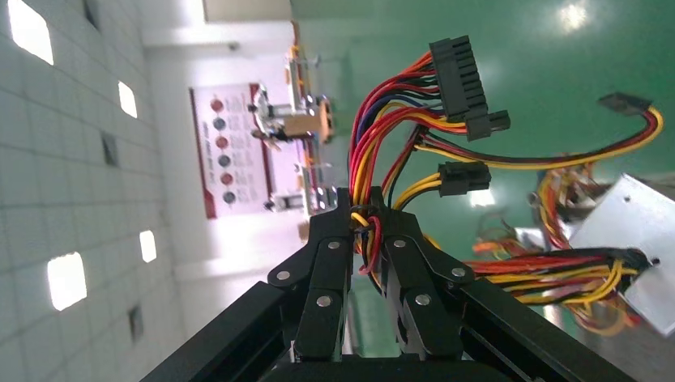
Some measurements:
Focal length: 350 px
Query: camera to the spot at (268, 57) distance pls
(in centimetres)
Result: 791.8 cm
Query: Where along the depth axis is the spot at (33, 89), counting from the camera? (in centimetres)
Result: 363.1 cm
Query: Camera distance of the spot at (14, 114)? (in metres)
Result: 3.315 m
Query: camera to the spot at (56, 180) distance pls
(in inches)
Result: 150.6 in
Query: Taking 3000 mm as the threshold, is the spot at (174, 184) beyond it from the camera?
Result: Yes
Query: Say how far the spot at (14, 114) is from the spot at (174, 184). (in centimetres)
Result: 429.9 cm
